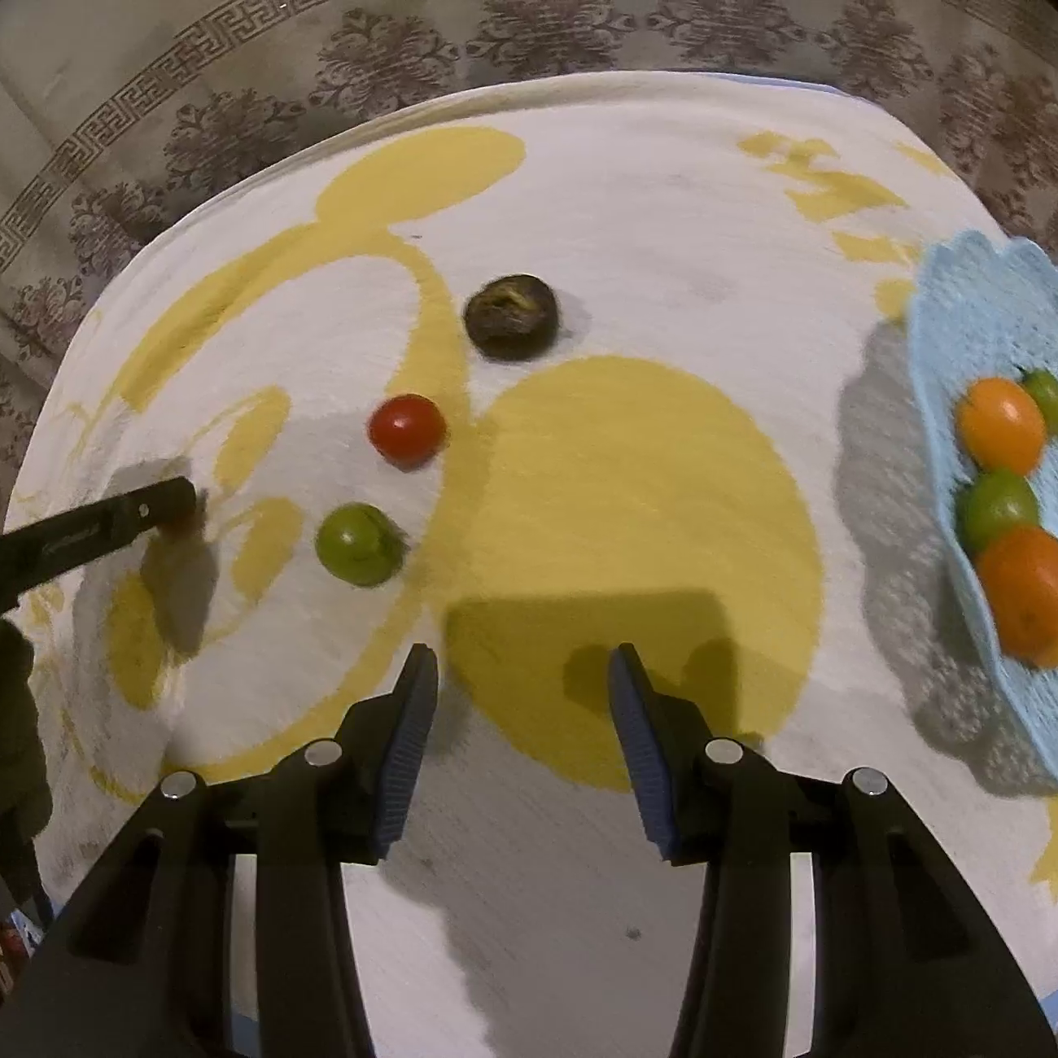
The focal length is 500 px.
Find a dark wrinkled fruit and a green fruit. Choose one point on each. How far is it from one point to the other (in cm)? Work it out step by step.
Dark wrinkled fruit: pixel (513, 317), depth ≈ 17.8 cm
Green fruit: pixel (359, 545), depth ≈ 16.1 cm
Offset in the image plane ≈ 10.0 cm
Depth offset = 17.8 − 16.1 = 1.7 cm
Distance = √(offset in the image plane² + depth offset²) = √(10.0² + 1.7²) = 10.1 cm
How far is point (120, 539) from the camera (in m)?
0.138
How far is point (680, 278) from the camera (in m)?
0.187
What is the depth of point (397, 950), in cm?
13.2
